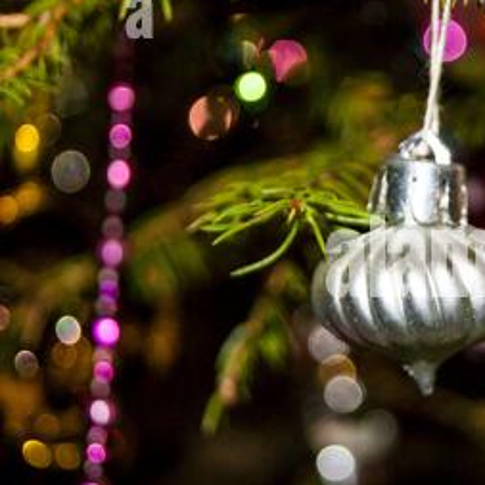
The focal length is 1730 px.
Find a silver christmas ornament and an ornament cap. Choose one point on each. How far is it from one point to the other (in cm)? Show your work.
Silver christmas ornament: at (422, 267), depth ≈ 35.0 cm
Ornament cap: at (420, 186), depth ≈ 36.8 cm
Difference across the image ≈ 1.7 cm
Depth difference = 36.8 - 35.0 = 1.8 cm
Straight-line distance = √(difference across the image² + depth difference²) = √(1.7² + 1.8²) = 2.5 cm
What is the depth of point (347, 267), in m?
0.352
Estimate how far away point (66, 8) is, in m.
0.404
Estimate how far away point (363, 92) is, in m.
0.534
